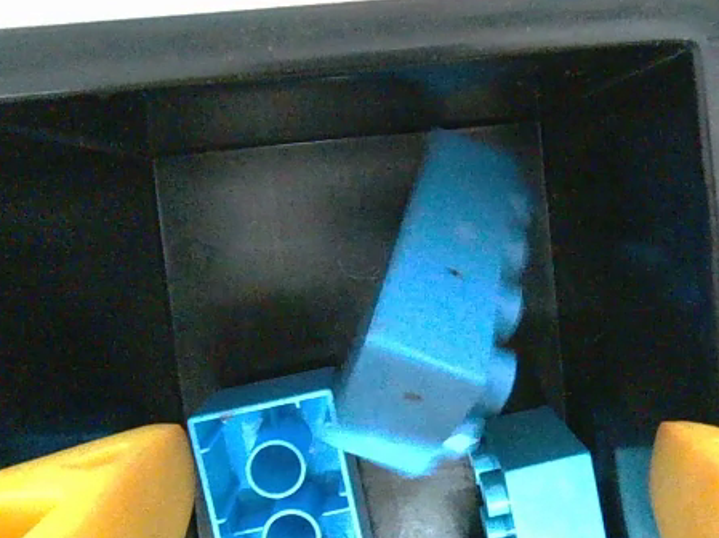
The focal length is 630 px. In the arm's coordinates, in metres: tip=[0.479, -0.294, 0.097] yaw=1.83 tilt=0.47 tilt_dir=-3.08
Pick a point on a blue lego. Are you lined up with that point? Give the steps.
Blue lego: at (284, 498)
Where the gripper would land: (403, 399)
Offset right in the picture ~ -0.025 m
Offset up in the picture ~ -0.025 m
Picture right, in the arm's axes = (cos(yaw), sin(yaw)) = (cos(1.83), sin(1.83)) = (-0.256, 0.967)
Picture up, in the arm's axes = (-sin(yaw), cos(yaw)) = (-0.967, -0.256)
Move = offset right * picture right + offset up * picture up = -0.025 * (-0.256, 0.967) + (-0.025) * (-0.967, -0.256) = (0.031, -0.018) m
New position = tip + move = (0.479, -0.294) + (0.031, -0.018) = (0.510, -0.312) m
Length of the move = sqrt(0.031**2 + (-0.018)**2) = 0.036 m
Lined up (within 0.02 m)? 0.036 >= 0.02, so no
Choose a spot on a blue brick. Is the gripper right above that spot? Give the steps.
Blue brick: at (532, 468)
Where the gripper would land: (403, 399)
Offset right in the picture ~ 0.028 m
Offset up in the picture ~ -0.017 m
Picture right, in the arm's axes = (cos(yaw), sin(yaw)) = (cos(1.83), sin(1.83)) = (-0.256, 0.967)
Picture up, in the arm's axes = (-sin(yaw), cos(yaw)) = (-0.967, -0.256)
Move = offset right * picture right + offset up * picture up = 0.028 * (-0.256, 0.967) + (-0.017) * (-0.967, -0.256) = (0.009, 0.031) m
New position = tip + move = (0.479, -0.294) + (0.009, 0.031) = (0.488, -0.263) m
Length of the move = sqrt(0.009**2 + 0.031**2) = 0.032 m
Lined up (within 0.02 m)? 0.032 >= 0.02, so no
